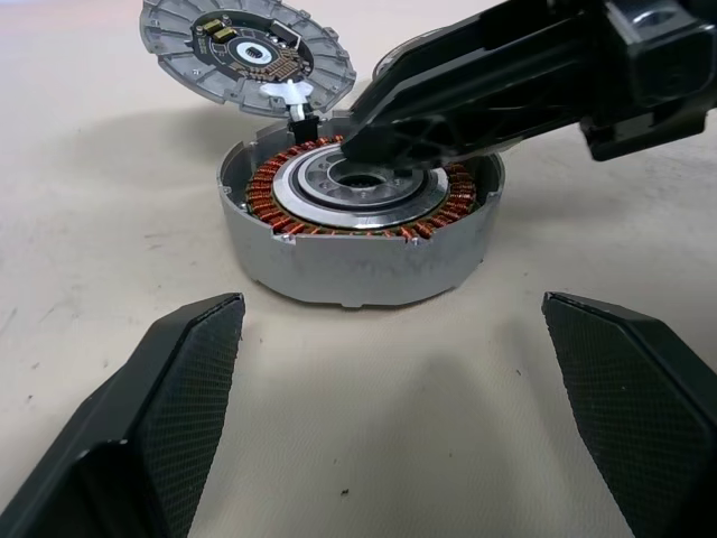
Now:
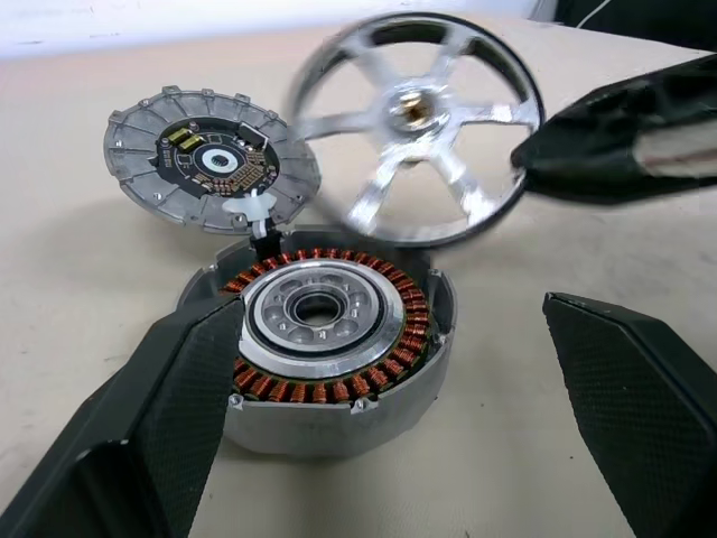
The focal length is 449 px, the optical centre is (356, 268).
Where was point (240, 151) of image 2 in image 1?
[273, 47]
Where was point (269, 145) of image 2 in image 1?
[302, 42]
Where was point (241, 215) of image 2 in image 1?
[279, 98]
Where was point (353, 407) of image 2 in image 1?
[406, 242]
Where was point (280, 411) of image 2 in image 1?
[333, 244]
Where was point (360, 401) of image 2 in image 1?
[413, 239]
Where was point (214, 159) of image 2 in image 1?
[248, 51]
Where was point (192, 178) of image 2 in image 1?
[227, 65]
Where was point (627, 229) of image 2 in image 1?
hidden
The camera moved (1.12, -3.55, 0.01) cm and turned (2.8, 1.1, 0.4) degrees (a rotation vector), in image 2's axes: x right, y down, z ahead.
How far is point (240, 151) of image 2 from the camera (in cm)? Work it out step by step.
Same point in image 1: (273, 47)
Lens distortion: small
With the camera's turn undone = (273, 47) rotated by (-2.8, -1.1, -0.4) degrees = (265, 73)
Shift in y = 73 − 151 = -78 px
Pixels from centre = 73 − 268 = -195 px
Depth = (focal length × move down − pixels from centre × move ahead) / shift = (449 × (-3.55) − (-195) × 0.01) / (-78) = (-1593.95 − (-1.95)) / (-78) = -1592 / (-78) = 20.4 cm
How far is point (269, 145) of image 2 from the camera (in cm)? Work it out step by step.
Same point in image 1: (302, 42)
Lens distortion: small
With the camera's turn undone = (302, 42) rotated by (-2.8, -1.1, -0.4) degrees = (293, 69)
Shift in y = 69 − 145 = -76 px
Pixels from centre = 69 − 268 = -199 px
Depth = (focal length × move down − pixels from centre × move ahead) / shift = (449 × (-3.55) − (-199) × 0.01) / (-76) = (-1593.95 − (-1.99)) / (-76) = -1591.96 / (-76) = 20.9 cm
